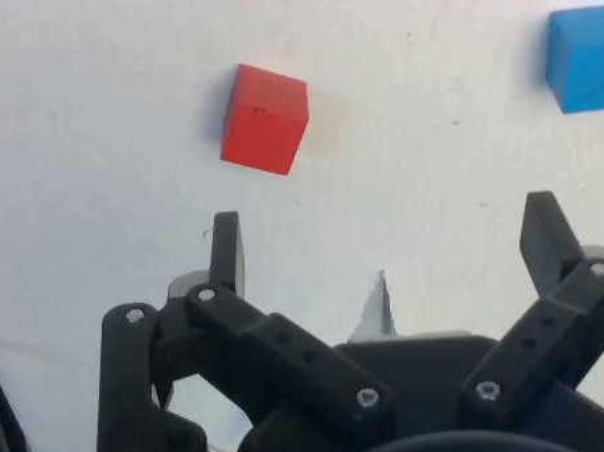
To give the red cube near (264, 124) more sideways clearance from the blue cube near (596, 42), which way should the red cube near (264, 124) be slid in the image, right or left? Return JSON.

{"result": "left"}

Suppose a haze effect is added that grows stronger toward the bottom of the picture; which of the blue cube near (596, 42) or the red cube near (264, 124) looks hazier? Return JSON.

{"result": "the red cube"}

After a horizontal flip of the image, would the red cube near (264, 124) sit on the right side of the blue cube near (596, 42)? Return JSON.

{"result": "yes"}

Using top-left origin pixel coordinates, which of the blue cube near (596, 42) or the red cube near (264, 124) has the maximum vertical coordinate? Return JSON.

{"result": "the red cube"}

